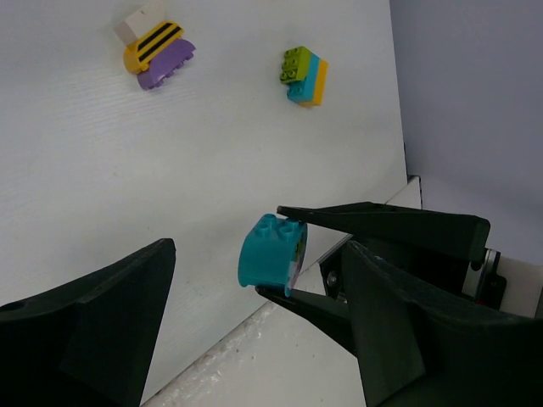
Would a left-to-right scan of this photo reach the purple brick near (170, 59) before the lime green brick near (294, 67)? Yes.
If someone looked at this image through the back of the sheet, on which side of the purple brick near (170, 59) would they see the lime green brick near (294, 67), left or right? Left.
